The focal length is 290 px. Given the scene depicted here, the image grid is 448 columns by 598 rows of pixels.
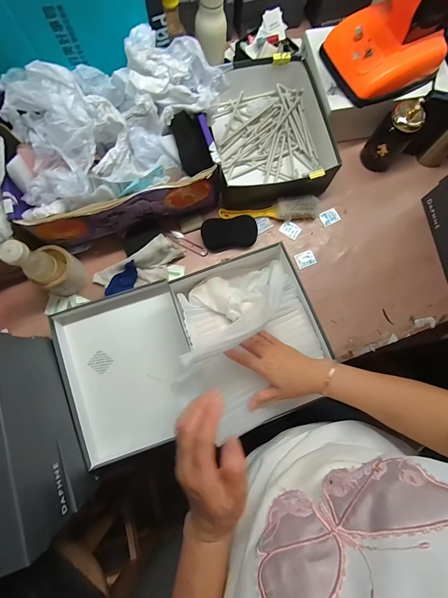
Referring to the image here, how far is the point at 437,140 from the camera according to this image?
66.7 centimetres

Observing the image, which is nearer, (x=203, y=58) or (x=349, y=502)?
(x=349, y=502)

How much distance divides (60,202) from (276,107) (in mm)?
554

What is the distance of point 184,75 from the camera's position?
0.56 m

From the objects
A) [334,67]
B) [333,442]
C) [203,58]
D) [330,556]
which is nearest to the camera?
[330,556]

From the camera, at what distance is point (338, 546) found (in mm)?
230

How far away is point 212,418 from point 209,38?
74.4 centimetres

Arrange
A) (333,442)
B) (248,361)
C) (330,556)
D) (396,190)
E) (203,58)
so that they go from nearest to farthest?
(330,556)
(333,442)
(248,361)
(203,58)
(396,190)

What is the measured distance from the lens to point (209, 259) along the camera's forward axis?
2.199 ft

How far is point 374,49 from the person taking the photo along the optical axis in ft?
1.87

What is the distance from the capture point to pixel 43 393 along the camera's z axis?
490mm

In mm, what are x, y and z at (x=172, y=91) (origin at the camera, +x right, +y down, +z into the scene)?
(-95, -388, 546)

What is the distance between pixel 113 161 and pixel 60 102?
115 millimetres

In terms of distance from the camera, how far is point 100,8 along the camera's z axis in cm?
52.0

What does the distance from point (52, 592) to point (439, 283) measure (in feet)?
3.29

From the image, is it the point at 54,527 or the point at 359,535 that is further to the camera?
the point at 54,527

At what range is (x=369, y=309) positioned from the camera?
64.8 cm

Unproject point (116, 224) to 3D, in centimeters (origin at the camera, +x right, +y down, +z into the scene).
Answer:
(-23.3, -16.2, 63.5)

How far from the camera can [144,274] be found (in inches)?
25.76

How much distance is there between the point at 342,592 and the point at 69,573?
66.8 centimetres

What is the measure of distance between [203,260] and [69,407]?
399 millimetres

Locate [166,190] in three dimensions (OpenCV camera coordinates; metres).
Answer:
(-0.112, -0.211, 0.571)

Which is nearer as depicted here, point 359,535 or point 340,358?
point 359,535
